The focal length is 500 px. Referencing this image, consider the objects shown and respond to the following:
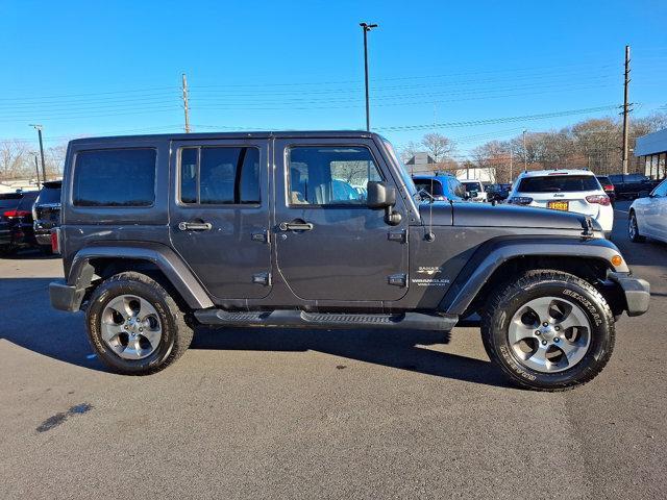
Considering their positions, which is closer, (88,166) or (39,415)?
(39,415)

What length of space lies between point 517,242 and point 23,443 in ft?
12.2

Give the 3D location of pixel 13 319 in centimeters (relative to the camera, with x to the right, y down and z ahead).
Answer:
(-425, 92, 658)

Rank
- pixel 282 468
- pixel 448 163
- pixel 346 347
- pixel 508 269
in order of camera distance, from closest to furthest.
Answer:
pixel 282 468, pixel 508 269, pixel 346 347, pixel 448 163

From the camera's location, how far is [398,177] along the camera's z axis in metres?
3.97

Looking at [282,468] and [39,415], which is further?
[39,415]

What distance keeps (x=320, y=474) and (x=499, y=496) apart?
97 cm

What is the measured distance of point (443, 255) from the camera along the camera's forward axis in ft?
12.8

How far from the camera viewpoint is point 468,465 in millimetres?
2855

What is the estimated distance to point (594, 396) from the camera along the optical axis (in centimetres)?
365

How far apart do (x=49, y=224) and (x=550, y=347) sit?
447 inches

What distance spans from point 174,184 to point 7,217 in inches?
417

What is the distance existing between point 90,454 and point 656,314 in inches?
229

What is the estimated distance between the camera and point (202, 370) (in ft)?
14.6

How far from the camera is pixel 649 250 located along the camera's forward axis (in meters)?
10.4

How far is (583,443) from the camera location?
9.96 ft

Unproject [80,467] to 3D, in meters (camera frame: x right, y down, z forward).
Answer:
(-1.51, 1.30, 2.97)

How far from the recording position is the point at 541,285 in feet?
12.1

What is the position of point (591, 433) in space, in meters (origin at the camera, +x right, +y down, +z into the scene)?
(1.63, 1.16, 3.13)

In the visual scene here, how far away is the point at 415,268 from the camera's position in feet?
13.0

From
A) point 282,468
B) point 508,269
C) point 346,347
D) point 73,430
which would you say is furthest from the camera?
point 346,347

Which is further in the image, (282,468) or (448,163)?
(448,163)

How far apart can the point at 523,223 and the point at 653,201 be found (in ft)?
26.5
